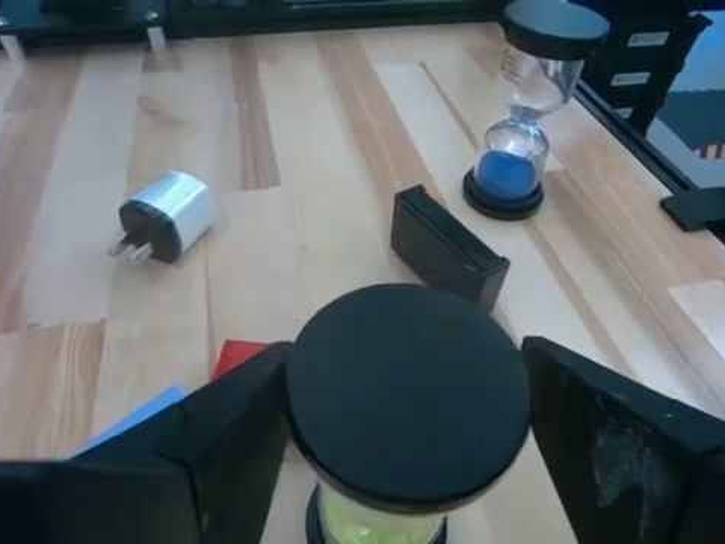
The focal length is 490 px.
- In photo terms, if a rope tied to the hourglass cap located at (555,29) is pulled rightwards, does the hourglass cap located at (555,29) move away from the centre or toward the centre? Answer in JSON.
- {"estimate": "away from the centre"}
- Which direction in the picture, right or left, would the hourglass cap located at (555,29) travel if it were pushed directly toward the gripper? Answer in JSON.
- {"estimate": "left"}
